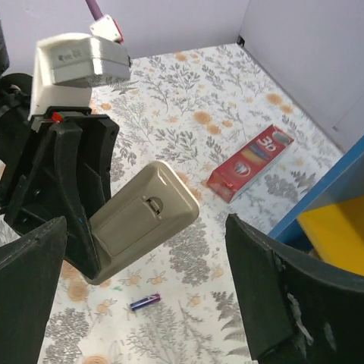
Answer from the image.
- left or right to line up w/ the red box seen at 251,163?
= right
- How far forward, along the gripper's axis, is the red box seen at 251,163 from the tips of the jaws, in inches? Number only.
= 11.6
